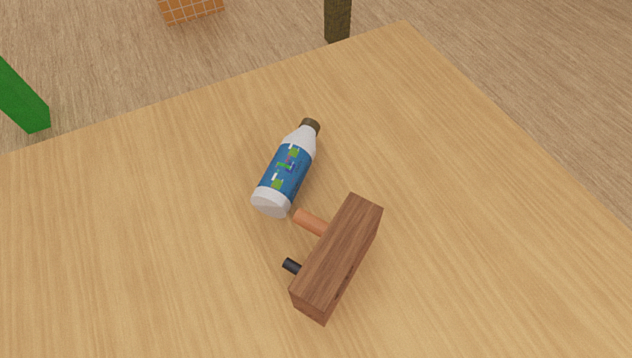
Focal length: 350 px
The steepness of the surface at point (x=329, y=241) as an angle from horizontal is 0°.
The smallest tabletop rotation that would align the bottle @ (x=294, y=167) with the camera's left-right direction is 68°.
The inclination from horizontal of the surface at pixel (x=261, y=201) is 90°.
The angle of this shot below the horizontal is 58°.
